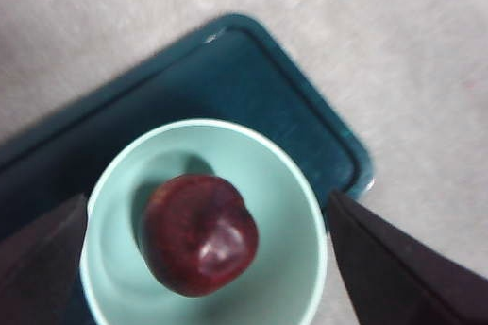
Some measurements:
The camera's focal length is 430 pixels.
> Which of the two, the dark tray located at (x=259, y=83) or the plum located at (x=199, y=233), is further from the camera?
the dark tray
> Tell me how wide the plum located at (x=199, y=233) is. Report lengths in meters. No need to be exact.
0.06 meters
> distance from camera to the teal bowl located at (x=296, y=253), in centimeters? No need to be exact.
23 centimeters
